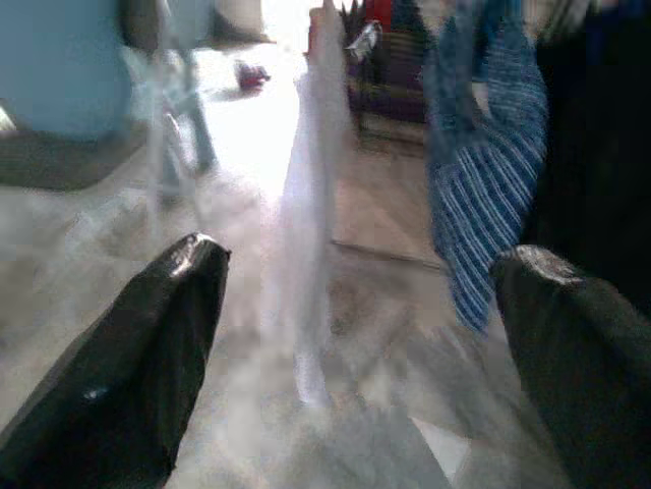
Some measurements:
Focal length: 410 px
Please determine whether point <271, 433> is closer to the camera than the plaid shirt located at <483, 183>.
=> no
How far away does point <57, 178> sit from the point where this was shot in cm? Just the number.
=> 77.5
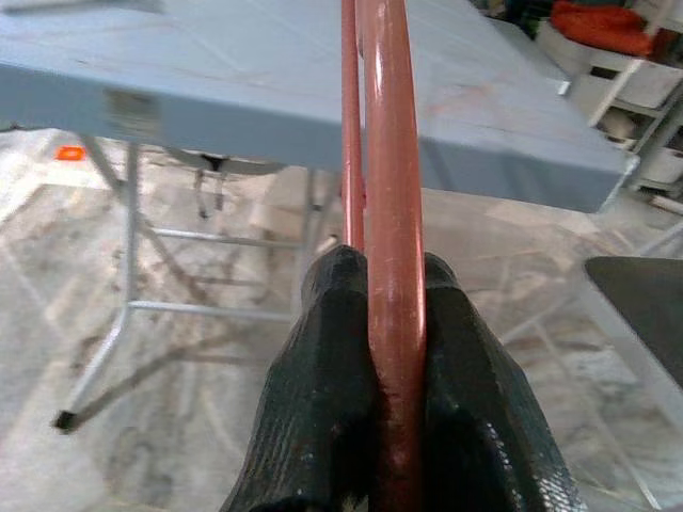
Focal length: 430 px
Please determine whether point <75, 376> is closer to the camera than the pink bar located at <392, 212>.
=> no
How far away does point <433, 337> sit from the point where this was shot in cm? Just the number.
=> 6.4
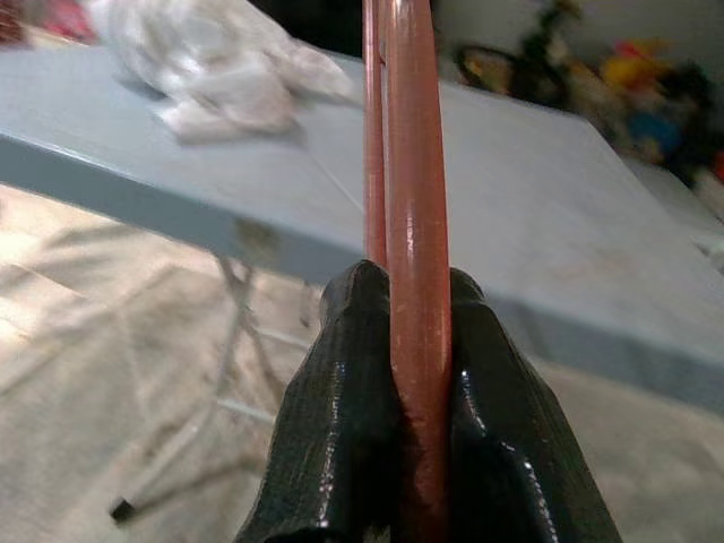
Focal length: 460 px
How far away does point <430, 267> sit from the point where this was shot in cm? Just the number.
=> 6.7
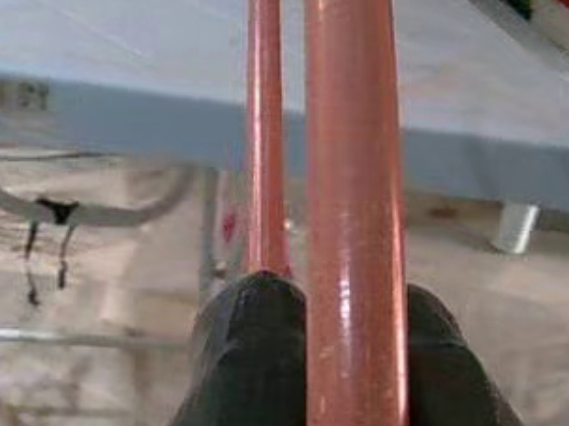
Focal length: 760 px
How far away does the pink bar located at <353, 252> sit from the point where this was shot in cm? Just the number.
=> 6.6
